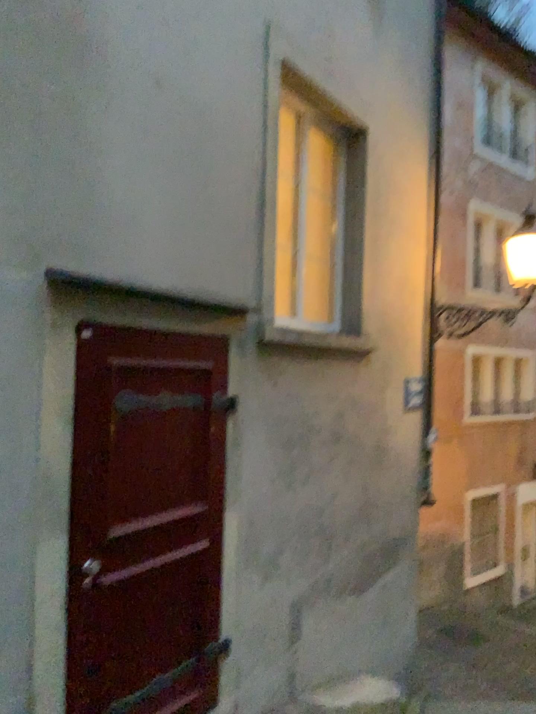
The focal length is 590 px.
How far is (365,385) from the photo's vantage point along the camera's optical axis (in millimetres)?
4520

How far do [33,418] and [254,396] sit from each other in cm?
154

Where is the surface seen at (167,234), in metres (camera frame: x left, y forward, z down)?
(0.47, 2.81, -0.54)

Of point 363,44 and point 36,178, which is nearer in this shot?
point 36,178

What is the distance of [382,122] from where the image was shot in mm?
4590

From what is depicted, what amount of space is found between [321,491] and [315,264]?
1713mm

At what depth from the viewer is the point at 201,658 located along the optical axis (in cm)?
296

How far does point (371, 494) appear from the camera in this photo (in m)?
4.59

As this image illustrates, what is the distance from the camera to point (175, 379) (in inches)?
113

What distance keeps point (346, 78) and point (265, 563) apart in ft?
11.0

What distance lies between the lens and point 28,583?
2.22 meters

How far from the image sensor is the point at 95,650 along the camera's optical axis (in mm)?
2494

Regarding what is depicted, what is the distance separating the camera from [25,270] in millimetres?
2213

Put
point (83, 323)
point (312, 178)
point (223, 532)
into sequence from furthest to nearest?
point (312, 178) → point (223, 532) → point (83, 323)

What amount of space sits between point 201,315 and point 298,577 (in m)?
2.09

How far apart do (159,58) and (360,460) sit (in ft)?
9.79

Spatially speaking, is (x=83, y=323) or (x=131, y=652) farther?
(x=131, y=652)

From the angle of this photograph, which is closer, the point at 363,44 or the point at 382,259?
the point at 363,44

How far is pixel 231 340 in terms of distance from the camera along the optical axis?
3.35 metres

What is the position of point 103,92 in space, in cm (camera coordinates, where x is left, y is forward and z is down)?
(69, 249, -108)

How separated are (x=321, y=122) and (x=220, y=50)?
57.3 inches

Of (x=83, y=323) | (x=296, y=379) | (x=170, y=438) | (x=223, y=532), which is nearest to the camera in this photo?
(x=83, y=323)

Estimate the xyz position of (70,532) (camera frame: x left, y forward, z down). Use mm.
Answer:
(785, 2365, 731)
